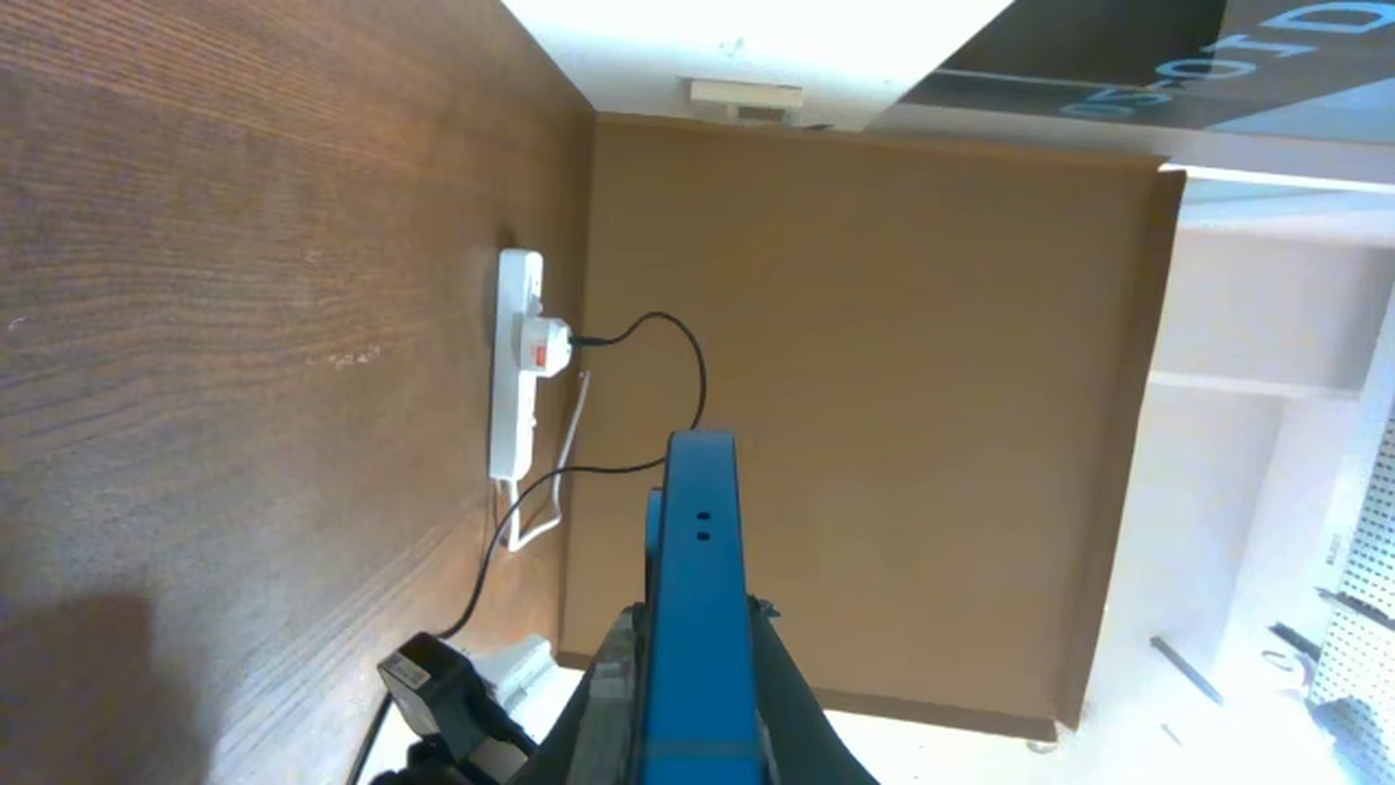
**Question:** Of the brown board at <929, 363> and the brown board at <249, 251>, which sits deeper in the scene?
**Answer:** The brown board at <929, 363> lies farther out.

